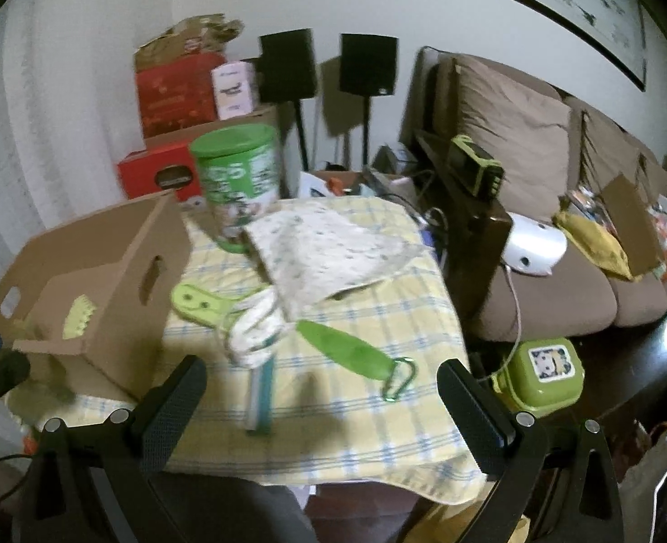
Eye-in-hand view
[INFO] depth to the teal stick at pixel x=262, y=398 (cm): 20.4
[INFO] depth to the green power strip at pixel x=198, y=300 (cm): 25.1
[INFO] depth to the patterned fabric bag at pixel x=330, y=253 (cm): 27.1
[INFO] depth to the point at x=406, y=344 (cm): 25.1
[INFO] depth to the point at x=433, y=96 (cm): 86.1
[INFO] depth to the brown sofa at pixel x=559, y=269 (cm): 58.3
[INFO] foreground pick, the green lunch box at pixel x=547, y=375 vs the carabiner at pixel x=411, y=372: carabiner
